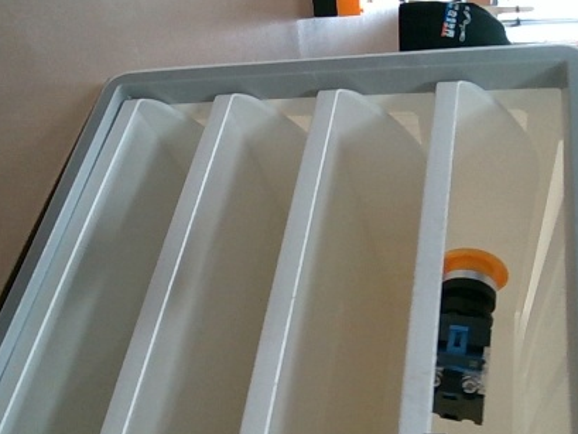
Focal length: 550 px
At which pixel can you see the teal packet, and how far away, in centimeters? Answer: I don't see any teal packet in this image.
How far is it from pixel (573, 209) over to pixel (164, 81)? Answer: 24.3 centimeters
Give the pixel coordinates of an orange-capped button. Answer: (468, 325)
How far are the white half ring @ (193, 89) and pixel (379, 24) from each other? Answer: I don't see a white half ring.
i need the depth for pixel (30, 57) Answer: 30.6 centimeters
